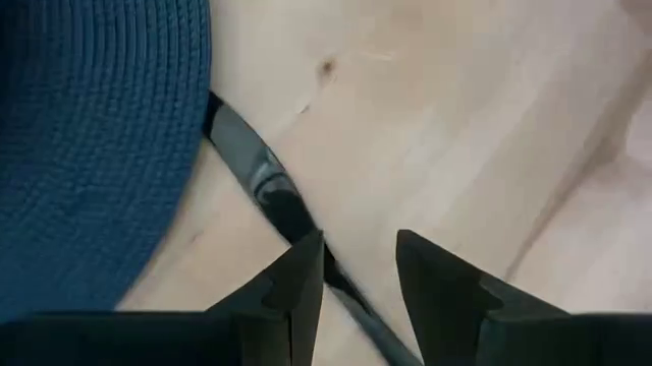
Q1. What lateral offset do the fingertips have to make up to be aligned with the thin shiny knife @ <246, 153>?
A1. left by 49 mm

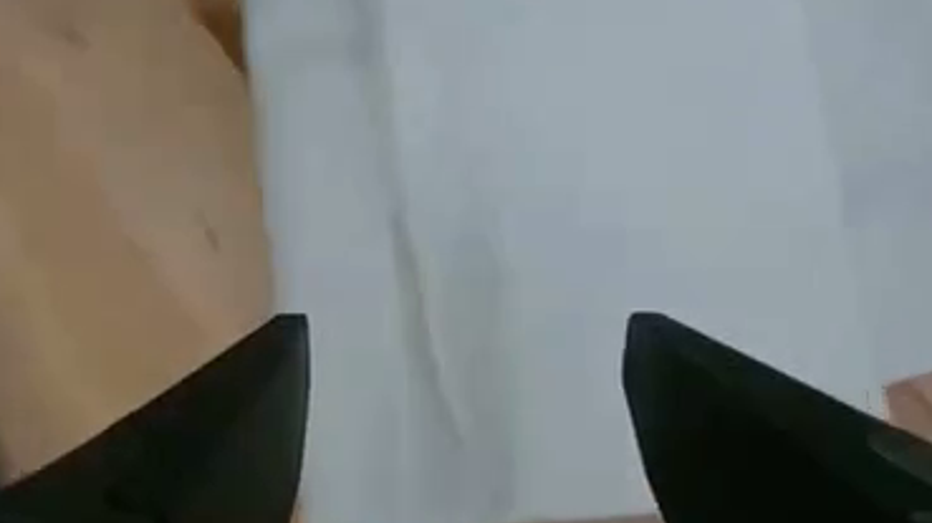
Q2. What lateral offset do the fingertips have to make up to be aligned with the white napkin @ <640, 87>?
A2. right by 56 mm

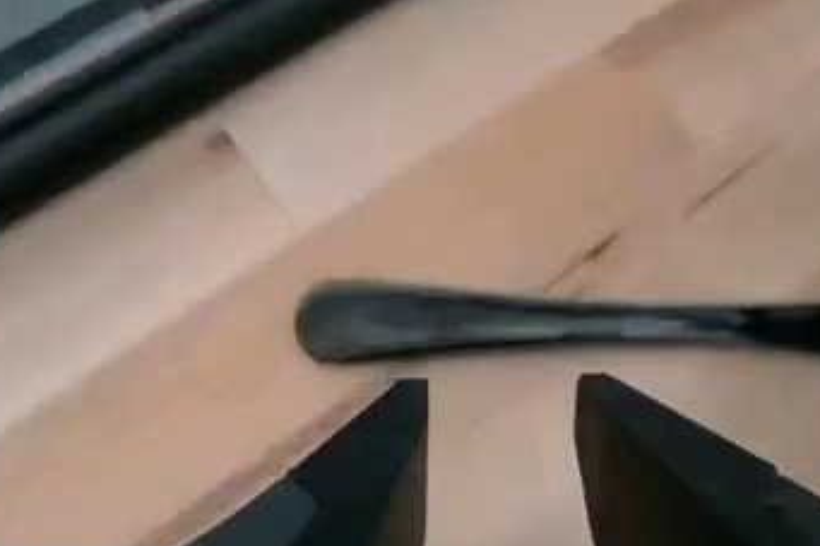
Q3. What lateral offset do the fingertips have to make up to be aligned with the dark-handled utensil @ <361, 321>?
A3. left by 29 mm

